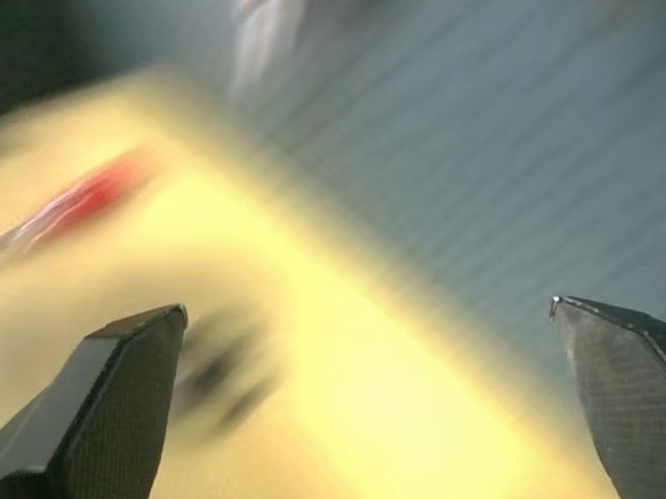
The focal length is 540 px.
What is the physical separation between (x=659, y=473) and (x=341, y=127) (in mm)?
254

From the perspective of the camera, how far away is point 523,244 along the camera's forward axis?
0.792 ft

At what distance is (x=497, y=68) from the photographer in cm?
21.0

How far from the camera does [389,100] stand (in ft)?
0.86

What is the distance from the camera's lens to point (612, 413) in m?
0.09

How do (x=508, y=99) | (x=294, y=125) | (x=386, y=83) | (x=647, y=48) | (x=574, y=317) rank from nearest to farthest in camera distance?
1. (x=574, y=317)
2. (x=647, y=48)
3. (x=508, y=99)
4. (x=386, y=83)
5. (x=294, y=125)

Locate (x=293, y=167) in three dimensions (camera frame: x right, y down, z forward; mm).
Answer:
(-27, -55, 362)

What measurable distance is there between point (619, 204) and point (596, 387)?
0.13 meters

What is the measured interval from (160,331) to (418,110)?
19.3 centimetres

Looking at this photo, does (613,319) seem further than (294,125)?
No

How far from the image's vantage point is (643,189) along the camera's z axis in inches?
7.44

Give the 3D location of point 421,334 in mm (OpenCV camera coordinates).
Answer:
(54, 53, 327)

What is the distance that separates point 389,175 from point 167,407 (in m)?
0.22

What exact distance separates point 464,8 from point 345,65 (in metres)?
0.08

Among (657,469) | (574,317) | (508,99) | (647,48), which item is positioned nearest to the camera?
(657,469)

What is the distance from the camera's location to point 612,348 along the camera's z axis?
0.09 metres

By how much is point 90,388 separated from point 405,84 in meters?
0.21

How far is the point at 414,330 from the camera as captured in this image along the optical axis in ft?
1.08

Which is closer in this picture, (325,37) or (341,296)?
(325,37)

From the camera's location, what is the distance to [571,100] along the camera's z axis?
19.4 cm

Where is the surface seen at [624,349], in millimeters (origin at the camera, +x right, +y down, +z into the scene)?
(45, 16, 82)

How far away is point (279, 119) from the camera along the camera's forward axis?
350 mm

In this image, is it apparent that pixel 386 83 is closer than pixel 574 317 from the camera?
No
